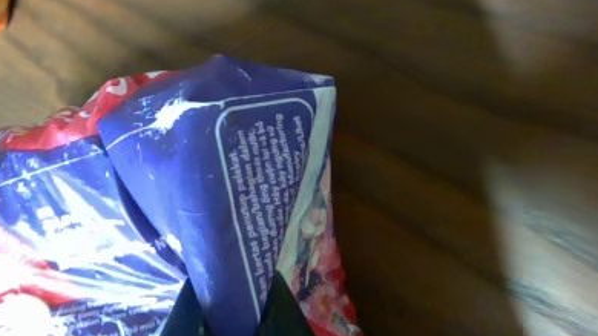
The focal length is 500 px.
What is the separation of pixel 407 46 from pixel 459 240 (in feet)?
0.143

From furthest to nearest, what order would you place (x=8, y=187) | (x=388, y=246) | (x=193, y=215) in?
(x=388, y=246), (x=8, y=187), (x=193, y=215)

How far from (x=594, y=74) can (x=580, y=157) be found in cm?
1.5

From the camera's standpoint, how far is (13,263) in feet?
0.328

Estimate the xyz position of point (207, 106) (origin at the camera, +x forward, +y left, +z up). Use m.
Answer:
(0.076, 0.014, 0.010)

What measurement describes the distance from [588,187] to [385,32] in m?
0.049

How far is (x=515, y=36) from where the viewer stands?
10.0 centimetres

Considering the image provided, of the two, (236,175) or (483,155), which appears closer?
(236,175)

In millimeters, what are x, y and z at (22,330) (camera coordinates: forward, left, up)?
(103, 60, -36)

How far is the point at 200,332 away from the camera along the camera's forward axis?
0.071 metres

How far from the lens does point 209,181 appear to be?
75 mm

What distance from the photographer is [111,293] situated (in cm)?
9.8

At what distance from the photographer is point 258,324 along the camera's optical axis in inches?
3.07

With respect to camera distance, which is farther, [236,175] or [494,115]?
[494,115]

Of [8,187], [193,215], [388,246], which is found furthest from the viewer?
[388,246]

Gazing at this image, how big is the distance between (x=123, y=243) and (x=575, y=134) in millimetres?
88

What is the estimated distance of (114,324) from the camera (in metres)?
0.099

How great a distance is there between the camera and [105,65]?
155 millimetres

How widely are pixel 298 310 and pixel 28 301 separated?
63 millimetres

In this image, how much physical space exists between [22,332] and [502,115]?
0.363 feet

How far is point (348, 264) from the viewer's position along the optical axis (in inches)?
5.16

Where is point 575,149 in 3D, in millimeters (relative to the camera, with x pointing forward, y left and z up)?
(101, -51, 4)
